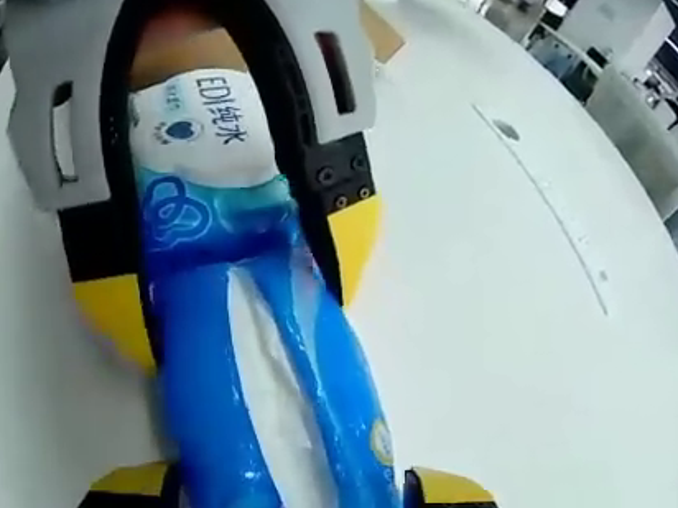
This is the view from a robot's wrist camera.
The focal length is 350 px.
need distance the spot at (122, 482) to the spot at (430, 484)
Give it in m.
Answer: About 0.089 meters apart.
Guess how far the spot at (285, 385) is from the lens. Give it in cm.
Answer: I'd say 11.1 centimeters.
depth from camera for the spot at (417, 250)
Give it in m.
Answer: The depth is 0.239 meters.
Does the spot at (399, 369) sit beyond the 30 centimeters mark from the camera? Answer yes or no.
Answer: no
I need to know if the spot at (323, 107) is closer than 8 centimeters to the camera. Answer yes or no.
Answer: no
